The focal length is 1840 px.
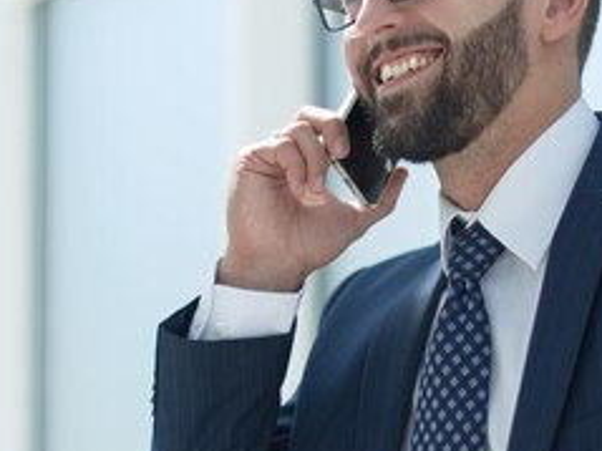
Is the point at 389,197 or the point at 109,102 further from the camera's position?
the point at 109,102

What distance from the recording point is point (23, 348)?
4523 millimetres

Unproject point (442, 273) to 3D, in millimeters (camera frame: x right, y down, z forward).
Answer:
(134, 45, 1749)

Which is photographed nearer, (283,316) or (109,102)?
(283,316)

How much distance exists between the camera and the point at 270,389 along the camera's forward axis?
69.1 inches

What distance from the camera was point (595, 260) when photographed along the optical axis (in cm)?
152

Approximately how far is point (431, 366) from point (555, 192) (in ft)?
0.63

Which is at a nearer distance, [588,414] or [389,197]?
[588,414]

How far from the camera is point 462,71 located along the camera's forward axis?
164cm

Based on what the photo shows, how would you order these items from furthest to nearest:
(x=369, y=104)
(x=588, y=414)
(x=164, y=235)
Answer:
1. (x=164, y=235)
2. (x=369, y=104)
3. (x=588, y=414)

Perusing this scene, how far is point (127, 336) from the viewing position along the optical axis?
4192 mm

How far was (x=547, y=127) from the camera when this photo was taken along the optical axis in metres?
1.67

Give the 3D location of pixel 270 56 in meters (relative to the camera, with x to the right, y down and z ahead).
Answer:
(-0.06, -0.31, 3.45)

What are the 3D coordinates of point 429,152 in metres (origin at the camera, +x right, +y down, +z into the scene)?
(0.12, -0.07, 1.66)

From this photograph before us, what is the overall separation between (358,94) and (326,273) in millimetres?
1629

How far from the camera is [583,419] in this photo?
146 cm

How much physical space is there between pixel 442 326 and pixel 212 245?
2.22 m

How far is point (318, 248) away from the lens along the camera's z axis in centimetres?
182

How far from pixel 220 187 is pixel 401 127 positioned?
7.04 feet

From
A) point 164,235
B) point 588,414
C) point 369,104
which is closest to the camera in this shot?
point 588,414

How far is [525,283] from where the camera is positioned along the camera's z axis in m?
1.64

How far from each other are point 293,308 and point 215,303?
0.08m

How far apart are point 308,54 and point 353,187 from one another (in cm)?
159
